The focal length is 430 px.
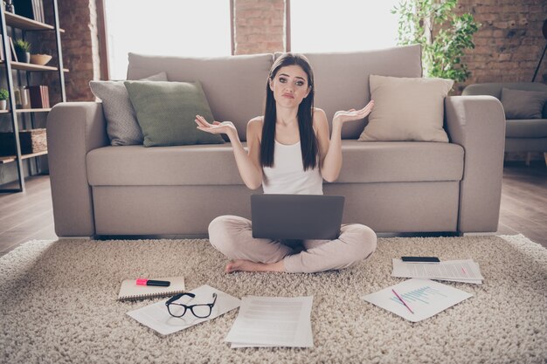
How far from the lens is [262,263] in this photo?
1.68 m

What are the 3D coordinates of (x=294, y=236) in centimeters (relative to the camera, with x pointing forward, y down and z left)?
(155, 20, -7)

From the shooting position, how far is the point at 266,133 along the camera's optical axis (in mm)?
1731

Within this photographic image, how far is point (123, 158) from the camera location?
6.64 ft

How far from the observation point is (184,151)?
80.1 inches

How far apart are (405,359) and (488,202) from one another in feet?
4.04

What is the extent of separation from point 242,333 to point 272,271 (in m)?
0.48

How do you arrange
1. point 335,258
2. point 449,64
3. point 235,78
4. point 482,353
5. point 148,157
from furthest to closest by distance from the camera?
point 449,64, point 235,78, point 148,157, point 335,258, point 482,353

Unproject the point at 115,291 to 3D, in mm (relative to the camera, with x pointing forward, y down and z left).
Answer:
(1529, 384, 555)

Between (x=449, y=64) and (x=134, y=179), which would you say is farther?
(x=449, y=64)

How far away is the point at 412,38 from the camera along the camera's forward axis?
4582mm

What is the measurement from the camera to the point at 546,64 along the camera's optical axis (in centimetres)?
491

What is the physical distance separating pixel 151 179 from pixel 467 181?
1.48m

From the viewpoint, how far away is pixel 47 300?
4.79 ft

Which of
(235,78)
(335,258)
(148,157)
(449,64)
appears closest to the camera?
(335,258)

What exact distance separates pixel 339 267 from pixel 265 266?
28cm

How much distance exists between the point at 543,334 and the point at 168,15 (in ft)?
15.8

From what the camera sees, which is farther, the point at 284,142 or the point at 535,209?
the point at 535,209

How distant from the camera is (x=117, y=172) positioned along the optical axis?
79.9 inches

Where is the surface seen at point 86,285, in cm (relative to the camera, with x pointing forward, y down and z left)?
(159, 38, 68)

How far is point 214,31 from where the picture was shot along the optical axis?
16.4 ft

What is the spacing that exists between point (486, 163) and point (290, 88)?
1.05m

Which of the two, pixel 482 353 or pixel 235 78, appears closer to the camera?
pixel 482 353
